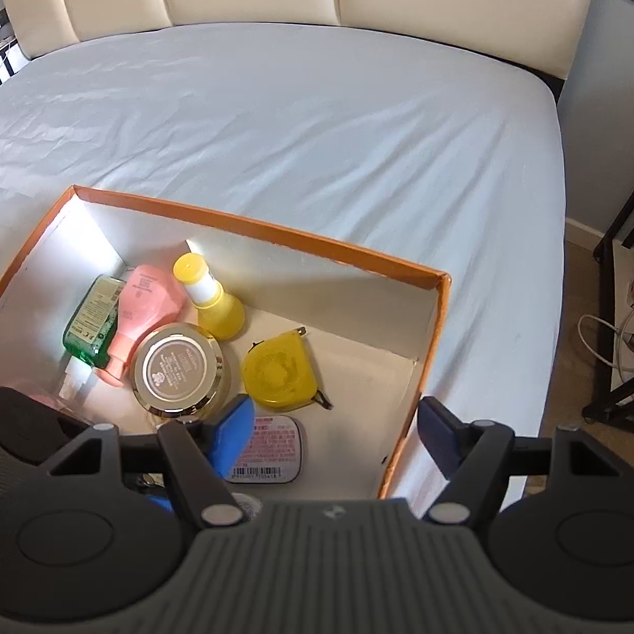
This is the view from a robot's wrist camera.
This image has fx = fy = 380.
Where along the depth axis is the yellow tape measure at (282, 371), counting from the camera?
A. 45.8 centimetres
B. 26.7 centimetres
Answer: B
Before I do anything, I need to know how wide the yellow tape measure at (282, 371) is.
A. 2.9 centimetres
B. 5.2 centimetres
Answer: B
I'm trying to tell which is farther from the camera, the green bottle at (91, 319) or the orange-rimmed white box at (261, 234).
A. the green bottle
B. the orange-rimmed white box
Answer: A
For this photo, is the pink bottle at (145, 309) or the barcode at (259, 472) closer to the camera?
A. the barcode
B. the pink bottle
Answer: A
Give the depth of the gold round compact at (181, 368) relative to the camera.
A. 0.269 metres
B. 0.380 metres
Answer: A
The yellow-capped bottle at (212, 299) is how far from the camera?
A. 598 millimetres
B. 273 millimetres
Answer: B
